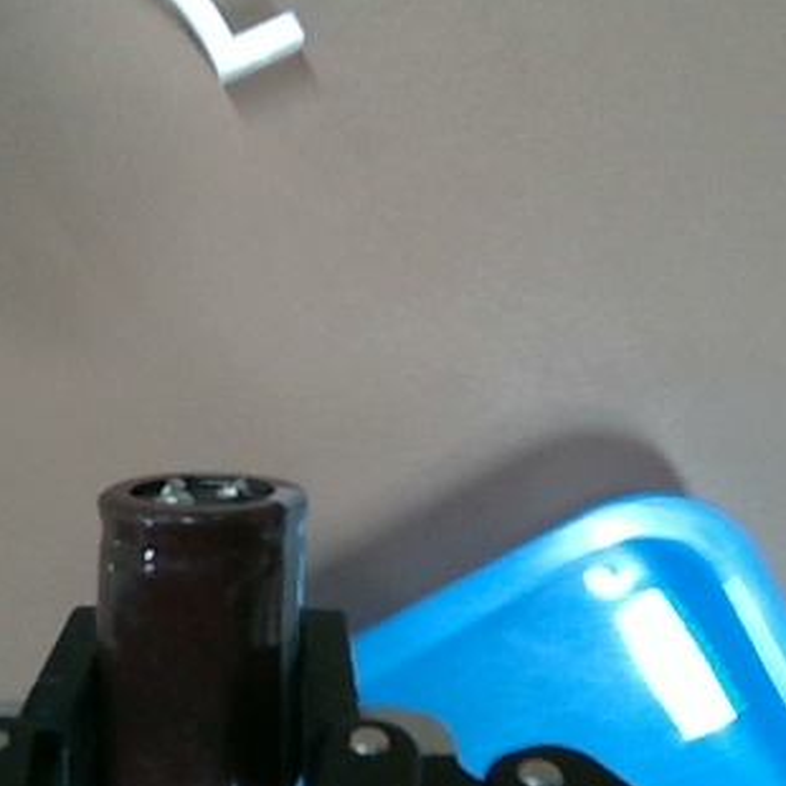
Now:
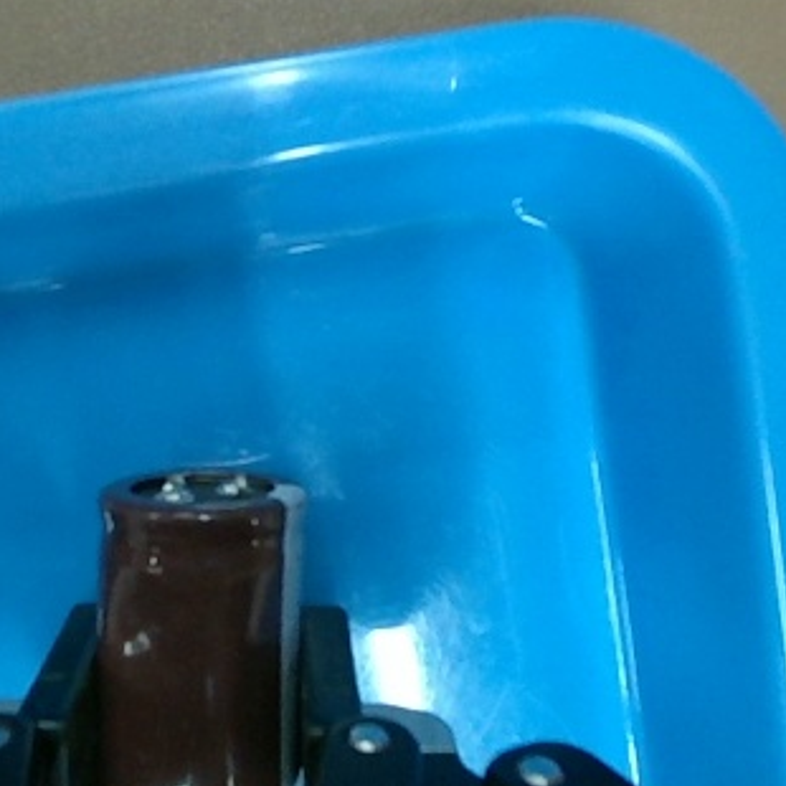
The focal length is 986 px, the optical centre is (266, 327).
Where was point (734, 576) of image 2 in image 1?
[764, 680]
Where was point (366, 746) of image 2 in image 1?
on the gripper
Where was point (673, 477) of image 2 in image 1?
[722, 638]
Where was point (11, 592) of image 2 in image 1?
hidden
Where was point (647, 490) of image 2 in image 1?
[713, 640]
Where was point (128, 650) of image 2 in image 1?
moved
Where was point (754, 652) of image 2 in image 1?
[784, 710]
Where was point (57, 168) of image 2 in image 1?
[415, 643]
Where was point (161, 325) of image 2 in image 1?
[458, 643]
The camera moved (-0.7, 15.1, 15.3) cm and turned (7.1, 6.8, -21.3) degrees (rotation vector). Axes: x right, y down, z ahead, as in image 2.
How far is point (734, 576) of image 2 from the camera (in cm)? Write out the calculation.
In image 1: (764, 680)
Lens distortion: small
Without the rotation = (764, 680) rotated by (-7.1, -6.8, 21.3) degrees = (469, 946)
Shift in y = 946 - 576 = 370 px
Pixels from centre = 946 - 327 = 619 px
Depth = (focal length × move down - pixels from centre × move ahead) / shift = (986 × 15.1 - 619 × 15.3) / 370 = (14888.6 - 9470.7) / 370 = 5417.9 / 370 = 14.6 cm
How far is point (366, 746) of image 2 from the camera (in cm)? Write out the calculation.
In image 1: it moves with the camera, so can't triangulate
Depth by eye ≈ 11.7 cm
